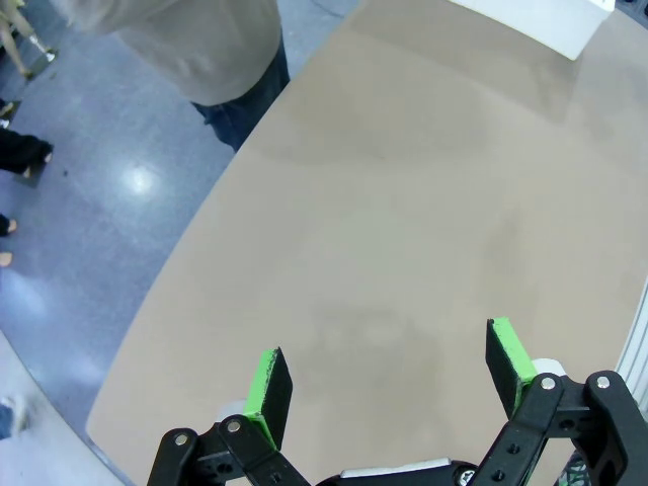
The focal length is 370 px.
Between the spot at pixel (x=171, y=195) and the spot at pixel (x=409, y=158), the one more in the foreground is the spot at pixel (x=409, y=158).
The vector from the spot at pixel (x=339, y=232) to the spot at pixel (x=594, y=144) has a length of 409 mm.
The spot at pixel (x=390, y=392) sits 402 mm from the camera.
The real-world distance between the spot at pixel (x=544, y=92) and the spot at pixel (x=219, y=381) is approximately 620 mm.
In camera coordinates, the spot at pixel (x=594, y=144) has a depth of 429 mm.
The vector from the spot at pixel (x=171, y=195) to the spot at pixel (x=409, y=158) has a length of 1370 mm.
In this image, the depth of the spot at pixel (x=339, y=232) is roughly 451 mm.
